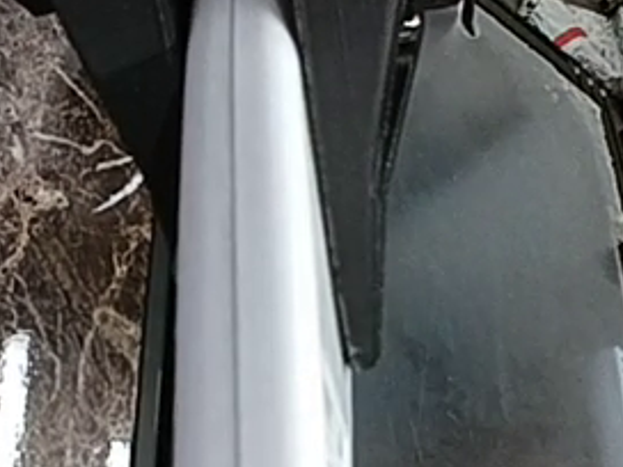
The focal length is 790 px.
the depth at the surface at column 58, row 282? 32.6 centimeters
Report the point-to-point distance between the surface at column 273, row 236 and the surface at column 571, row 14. 341.2 centimeters
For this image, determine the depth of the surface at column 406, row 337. 46.6 centimeters
